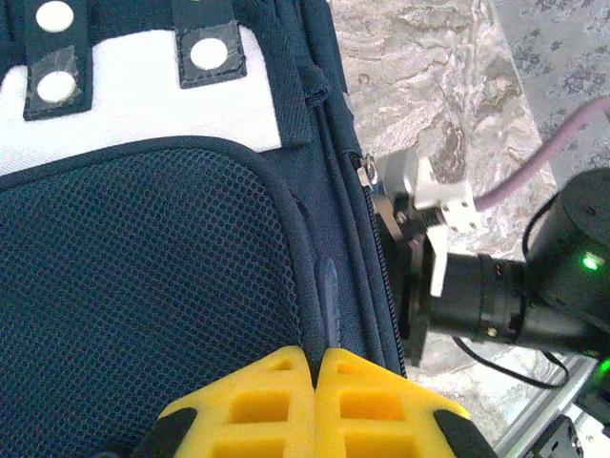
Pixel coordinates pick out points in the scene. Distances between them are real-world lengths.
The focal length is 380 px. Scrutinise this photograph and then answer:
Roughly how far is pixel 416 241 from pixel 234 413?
6.54 inches

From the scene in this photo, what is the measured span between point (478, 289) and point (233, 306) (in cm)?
18.2

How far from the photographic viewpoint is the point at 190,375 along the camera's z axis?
0.350ft

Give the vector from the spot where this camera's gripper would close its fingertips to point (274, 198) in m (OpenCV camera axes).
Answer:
(-0.011, -0.043, 0.010)

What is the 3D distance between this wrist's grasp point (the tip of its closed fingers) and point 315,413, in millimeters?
32

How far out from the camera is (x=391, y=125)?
389 mm

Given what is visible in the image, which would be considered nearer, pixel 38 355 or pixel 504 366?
pixel 38 355

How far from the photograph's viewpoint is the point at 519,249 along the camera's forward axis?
46.8 centimetres

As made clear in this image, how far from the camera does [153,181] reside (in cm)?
11.1

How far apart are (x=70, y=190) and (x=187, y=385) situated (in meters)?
0.068

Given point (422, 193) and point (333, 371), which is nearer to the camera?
point (333, 371)

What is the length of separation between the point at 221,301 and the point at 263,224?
25mm

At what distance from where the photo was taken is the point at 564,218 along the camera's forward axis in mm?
178

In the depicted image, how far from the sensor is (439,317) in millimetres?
240

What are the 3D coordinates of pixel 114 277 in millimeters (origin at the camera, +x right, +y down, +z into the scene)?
(-58, 14, 110)

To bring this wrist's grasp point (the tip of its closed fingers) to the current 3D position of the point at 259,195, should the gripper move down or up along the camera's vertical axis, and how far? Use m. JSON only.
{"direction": "up", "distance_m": 0.045}

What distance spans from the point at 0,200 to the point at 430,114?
1.297 ft

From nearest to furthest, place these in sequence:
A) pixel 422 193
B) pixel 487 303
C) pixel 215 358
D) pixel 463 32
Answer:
pixel 215 358, pixel 422 193, pixel 487 303, pixel 463 32

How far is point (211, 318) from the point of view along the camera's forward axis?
0.107 metres

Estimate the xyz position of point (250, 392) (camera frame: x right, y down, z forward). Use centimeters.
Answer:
(-1.1, 3.1, 7.0)

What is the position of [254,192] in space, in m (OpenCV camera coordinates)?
(-0.016, -0.010, 0.105)

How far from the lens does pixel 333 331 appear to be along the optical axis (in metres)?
0.092

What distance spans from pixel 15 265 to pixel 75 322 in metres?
0.025

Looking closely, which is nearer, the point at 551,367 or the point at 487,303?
the point at 487,303

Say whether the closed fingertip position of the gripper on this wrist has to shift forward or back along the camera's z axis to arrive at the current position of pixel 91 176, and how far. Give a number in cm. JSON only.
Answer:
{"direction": "forward", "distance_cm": 1.9}

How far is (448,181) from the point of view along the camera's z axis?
42.0cm

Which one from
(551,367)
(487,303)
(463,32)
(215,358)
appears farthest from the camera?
(551,367)
